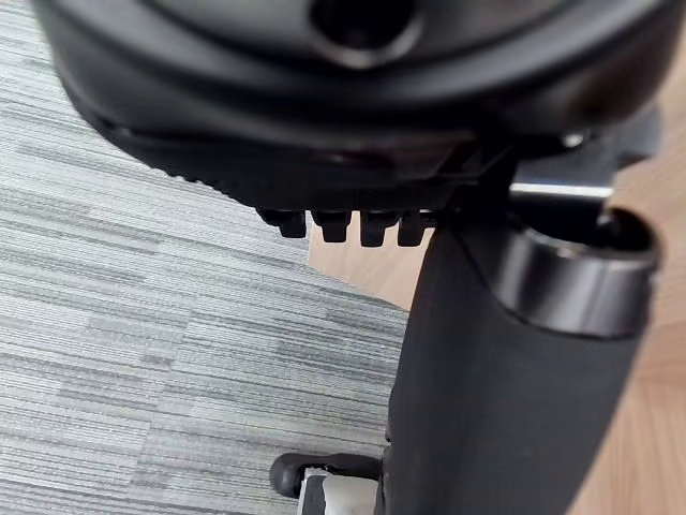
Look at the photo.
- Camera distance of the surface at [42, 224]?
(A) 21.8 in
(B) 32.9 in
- (A)
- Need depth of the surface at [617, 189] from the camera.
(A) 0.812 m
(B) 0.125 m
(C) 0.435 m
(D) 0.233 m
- (D)
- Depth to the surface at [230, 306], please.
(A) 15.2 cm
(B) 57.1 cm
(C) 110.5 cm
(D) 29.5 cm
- (B)
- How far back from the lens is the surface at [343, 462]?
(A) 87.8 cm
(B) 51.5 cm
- (B)
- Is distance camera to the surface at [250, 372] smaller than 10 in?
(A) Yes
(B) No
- (B)
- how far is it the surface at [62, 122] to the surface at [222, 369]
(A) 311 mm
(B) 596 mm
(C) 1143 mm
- (B)
